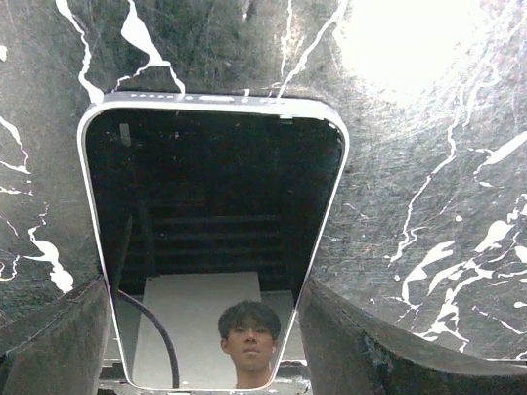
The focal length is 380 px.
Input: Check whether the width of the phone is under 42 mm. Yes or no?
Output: No
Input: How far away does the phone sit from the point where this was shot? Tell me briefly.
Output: Roughly 109 mm from the viewpoint.
